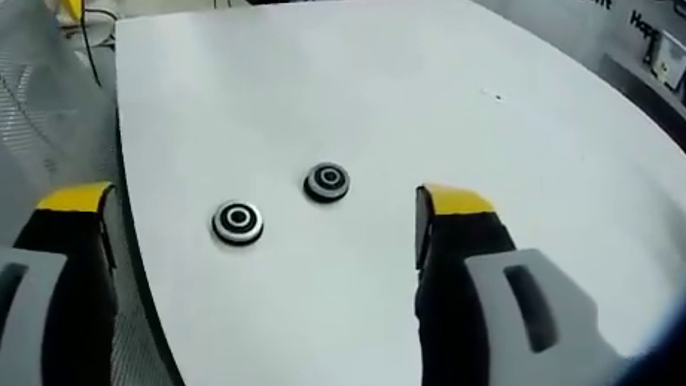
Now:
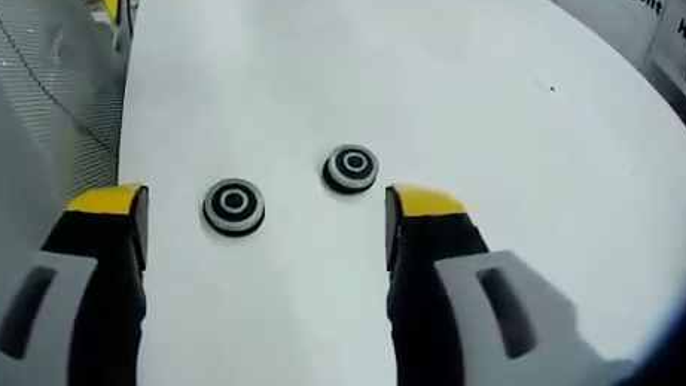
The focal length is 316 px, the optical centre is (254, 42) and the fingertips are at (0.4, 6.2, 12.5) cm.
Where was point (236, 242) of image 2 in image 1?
[242, 251]
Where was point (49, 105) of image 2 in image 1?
[47, 148]
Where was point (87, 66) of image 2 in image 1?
[79, 107]
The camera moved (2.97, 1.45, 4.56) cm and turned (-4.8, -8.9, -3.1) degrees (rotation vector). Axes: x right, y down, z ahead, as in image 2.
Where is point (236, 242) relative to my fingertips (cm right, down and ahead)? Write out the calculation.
Match in image 1: (242, 251)
Lens distortion: large, but it has little effect on this depth
With the camera's turn undone = (242, 251) rotated by (4.8, 8.9, 3.1) degrees = (281, 216)
Parallax in x = 281 - 236 = 45 px
Pixels from centre = 281 - 254 = 27 px
Depth = (focal length * move right - pixels from centre * move ahead) / parallax = (316 * 2.97 - 27 * 4.56) / 45 = (938.52 - 123.12) / 45 = 815.4 / 45 = 18.1 cm
Right of the camera ~ -1.2 cm
Down from the camera ~ 13.4 cm
Offset = (right, down, depth) - fingertips = (-1.2, 13.4, 18.1) - (0.4, 6.2, 12.5) = (-1.6, 7.2, 5.6) cm
If I closed now, would that point be between the fingertips? no
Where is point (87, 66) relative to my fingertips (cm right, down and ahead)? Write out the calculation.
Match in image 1: (79, 107)
Lens distortion: large, but it has little effect on this depth
With the camera's turn undone = (79, 107) rotated by (4.8, 8.9, 3.1) degrees = (138, 69)
Parallax in x = 138 - 87 = 51 px
Pixels from centre = 138 - 254 = -116 px
Depth = (focal length * move right - pixels from centre * move ahead) / parallax = (316 * 2.97 - (-116) * 4.56) / 51 = (938.52 - (-528.96)) / 51 = 1467.48 / 51 = 28.8 cm
Right of the camera ~ -17.0 cm
Down from the camera ~ 2.4 cm
Offset = (right, down, depth) - fingertips = (-17.0, 2.4, 28.8) - (0.4, 6.2, 12.5) = (-17.4, -3.8, 16.3) cm
If I closed now, would that point be between the fingertips? no
